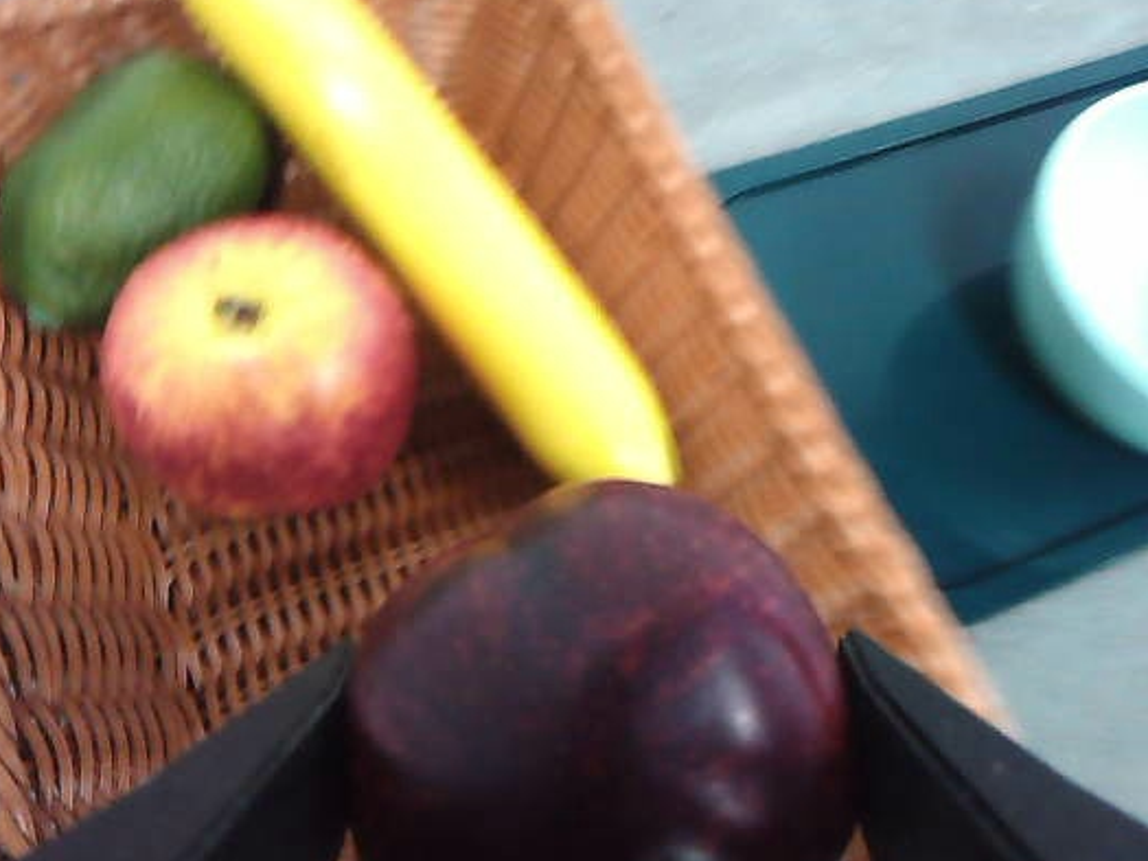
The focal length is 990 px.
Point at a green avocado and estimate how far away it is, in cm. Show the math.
Location: (128, 176)
Endpoints: (0, 273), (246, 90)
Span in pixels = sqrt((246 - 0)^2 + (273 - 90)^2) = 307 px
Real span ≈ 7.7 cm
Distance from the camera = focal length * real span / span in pixels = 990 * 7.7 / 307 = 24.8 cm
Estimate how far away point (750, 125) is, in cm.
35.2
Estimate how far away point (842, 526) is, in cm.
22.7
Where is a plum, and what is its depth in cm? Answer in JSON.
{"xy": [603, 719], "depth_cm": 9.2}
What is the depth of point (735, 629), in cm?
9.8
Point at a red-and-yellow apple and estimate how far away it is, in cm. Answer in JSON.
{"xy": [263, 362], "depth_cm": 21.4}
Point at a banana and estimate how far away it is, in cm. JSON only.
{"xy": [426, 226], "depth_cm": 25.8}
